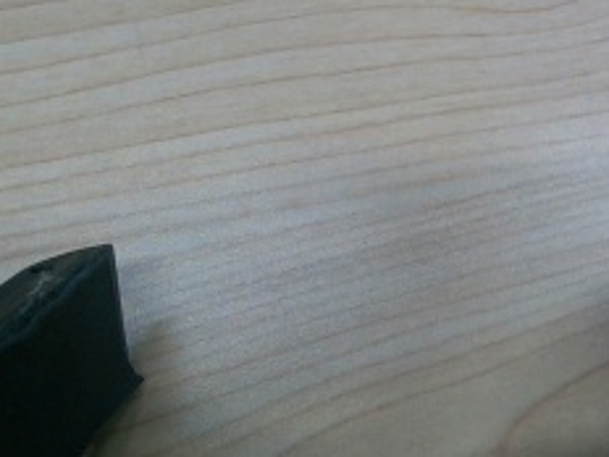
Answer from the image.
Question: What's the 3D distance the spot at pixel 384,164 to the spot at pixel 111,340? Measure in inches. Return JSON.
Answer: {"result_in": 2.4}

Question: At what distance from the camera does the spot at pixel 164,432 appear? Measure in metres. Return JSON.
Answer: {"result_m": 0.093}

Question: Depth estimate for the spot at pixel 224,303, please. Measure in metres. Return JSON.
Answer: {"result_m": 0.103}

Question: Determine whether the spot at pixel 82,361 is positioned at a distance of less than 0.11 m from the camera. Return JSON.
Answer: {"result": true}

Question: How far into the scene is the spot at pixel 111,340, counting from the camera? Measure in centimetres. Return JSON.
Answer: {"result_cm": 8.2}

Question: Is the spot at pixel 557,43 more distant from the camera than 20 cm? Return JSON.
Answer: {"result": false}

